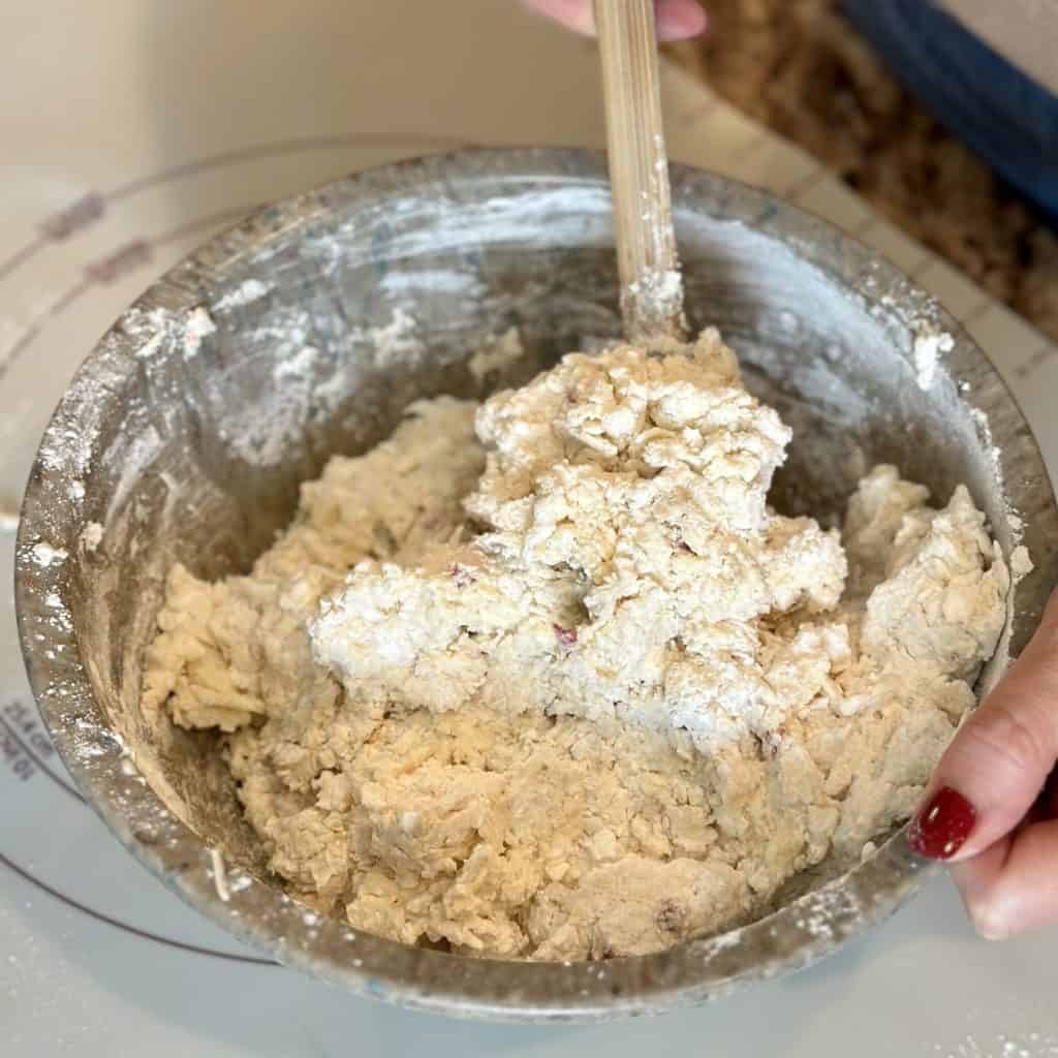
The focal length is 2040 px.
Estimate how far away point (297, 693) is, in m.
0.480
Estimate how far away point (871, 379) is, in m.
0.506
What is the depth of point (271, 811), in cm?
47.1
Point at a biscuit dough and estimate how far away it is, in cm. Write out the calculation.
Location: (582, 667)
Opposite edges: (157, 712), (1001, 604)
Span in pixels = √((1001 - 157)² + (712 - 604)²) = 851 px
Physical span ≈ 19.0 cm
Distance from the camera = focal length · physical span / span in pixels = 2040 · 19.0 / 851 = 45.5 cm
